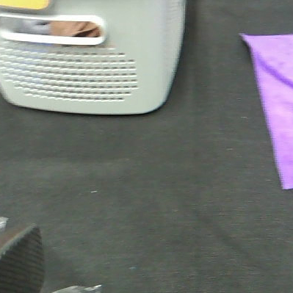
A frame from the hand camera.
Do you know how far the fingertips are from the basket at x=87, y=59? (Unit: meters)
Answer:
Approximately 0.353 m.
